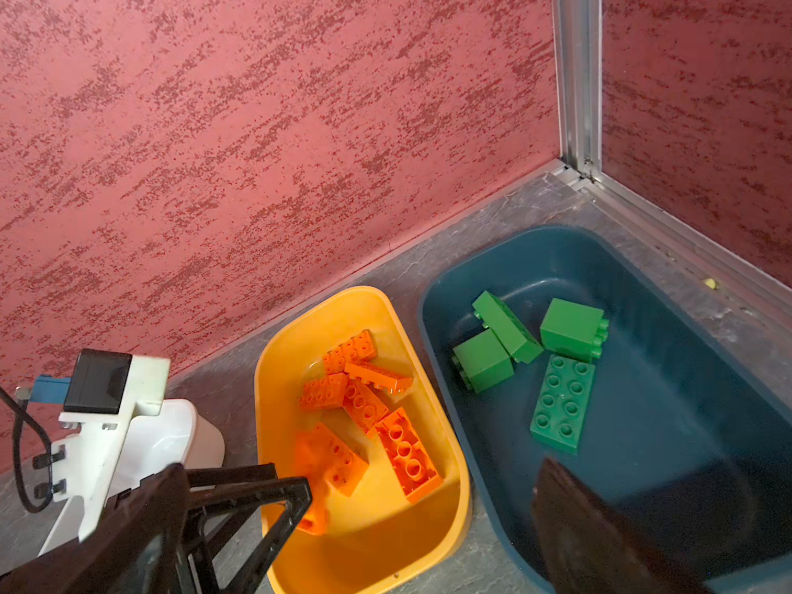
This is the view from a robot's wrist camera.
fingertip distance (the teal tub at 675,467) (mm) = 264
